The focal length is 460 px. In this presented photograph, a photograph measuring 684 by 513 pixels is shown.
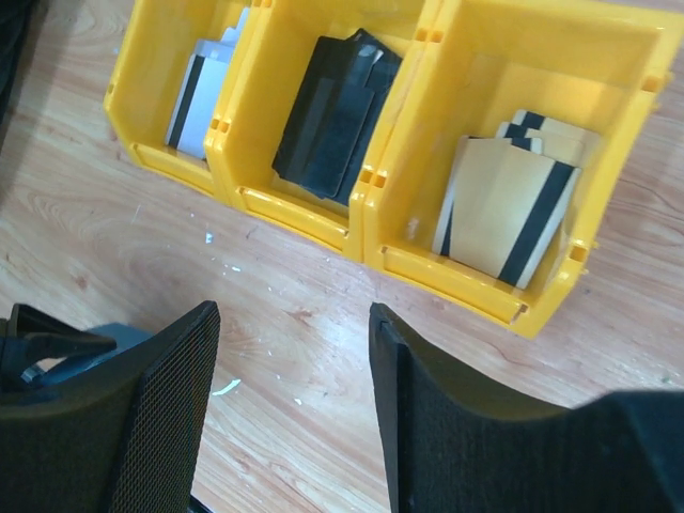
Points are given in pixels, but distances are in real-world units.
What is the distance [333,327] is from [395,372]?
10.73 inches

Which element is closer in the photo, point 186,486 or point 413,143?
point 186,486

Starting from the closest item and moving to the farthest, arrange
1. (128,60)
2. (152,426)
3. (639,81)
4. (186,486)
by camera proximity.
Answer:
1. (152,426)
2. (186,486)
3. (639,81)
4. (128,60)

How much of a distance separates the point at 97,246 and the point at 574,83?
1.471 feet

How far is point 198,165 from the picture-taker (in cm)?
36.8

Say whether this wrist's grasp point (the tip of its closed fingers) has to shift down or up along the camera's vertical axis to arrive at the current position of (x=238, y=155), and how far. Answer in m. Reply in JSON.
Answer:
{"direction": "up", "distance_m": 0.093}

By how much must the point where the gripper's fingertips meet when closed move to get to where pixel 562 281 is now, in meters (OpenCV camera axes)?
(0.129, -0.006, 0.096)

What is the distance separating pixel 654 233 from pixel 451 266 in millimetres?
124

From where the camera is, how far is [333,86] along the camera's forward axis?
0.36 m

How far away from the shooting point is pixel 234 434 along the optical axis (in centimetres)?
40.1

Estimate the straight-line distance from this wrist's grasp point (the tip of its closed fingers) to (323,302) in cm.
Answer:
22.5

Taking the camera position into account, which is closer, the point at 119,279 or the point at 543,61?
the point at 543,61

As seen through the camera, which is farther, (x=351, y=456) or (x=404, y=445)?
(x=351, y=456)

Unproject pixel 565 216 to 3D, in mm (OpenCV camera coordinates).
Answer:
(131, -24, 277)

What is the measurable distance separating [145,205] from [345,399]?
0.27 metres

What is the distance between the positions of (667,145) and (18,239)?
2.032 ft

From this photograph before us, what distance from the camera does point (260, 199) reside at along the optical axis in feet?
1.13

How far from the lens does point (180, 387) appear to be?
0.10m

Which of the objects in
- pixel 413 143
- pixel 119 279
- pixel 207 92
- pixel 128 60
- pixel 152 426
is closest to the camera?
pixel 152 426

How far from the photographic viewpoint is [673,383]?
0.953 feet

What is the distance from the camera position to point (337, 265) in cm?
36.9

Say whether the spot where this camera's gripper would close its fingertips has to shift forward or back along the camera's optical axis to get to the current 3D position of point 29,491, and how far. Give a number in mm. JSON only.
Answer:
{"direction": "back", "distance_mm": 97}

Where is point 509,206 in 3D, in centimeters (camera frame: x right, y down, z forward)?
(11.1, -3.3, 31.5)

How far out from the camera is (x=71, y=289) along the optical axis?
1.568ft

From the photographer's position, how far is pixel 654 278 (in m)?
0.29

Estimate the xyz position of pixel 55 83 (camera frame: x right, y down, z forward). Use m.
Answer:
(-0.324, -0.195, 0.493)

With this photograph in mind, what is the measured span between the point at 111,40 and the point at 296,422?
0.43 metres
